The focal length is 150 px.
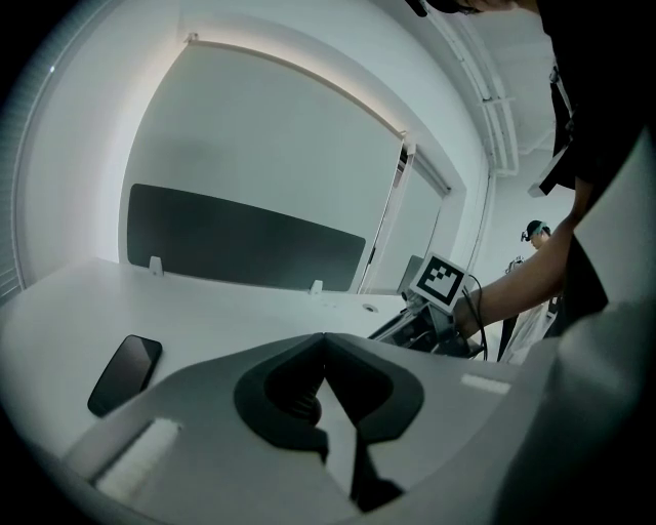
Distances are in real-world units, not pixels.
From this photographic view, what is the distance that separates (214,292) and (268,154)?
53.6cm

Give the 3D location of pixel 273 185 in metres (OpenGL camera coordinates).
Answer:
(-0.212, 0.307, -0.568)

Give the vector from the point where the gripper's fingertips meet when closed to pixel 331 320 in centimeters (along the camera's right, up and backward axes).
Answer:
(0.8, -12.0, -32.9)

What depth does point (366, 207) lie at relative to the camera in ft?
2.629

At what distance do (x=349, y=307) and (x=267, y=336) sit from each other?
1.090 feet

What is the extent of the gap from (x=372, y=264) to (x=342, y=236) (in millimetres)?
601

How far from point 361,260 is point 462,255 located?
1.370m

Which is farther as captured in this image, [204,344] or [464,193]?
[464,193]

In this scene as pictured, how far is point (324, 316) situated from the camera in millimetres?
449

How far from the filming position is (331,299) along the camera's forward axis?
0.573 m

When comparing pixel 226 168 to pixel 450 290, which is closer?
pixel 450 290

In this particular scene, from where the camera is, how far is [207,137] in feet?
1.299

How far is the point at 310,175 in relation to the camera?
24.42 inches

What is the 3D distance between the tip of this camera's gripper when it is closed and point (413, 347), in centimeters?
15.8

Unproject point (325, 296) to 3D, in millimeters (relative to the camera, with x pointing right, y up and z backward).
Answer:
(-2, -136, -585)

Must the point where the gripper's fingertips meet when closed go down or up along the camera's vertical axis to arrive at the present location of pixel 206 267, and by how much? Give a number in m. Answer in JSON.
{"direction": "up", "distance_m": 0.036}

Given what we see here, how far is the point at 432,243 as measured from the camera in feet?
4.306

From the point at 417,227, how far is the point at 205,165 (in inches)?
55.15

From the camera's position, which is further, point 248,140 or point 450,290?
point 248,140

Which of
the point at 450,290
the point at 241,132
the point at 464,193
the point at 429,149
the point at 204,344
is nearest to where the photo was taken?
the point at 450,290

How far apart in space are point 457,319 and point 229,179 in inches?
29.33

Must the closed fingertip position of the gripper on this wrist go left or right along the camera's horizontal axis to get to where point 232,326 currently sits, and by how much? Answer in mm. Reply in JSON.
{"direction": "left", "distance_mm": 210}

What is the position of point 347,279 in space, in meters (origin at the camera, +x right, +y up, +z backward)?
(0.091, -0.075, -0.635)

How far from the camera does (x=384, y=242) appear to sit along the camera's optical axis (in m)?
1.024

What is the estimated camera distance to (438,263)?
0.613ft

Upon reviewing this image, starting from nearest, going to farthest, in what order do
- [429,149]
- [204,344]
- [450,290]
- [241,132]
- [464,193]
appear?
1. [450,290]
2. [204,344]
3. [241,132]
4. [429,149]
5. [464,193]

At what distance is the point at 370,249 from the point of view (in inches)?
35.65
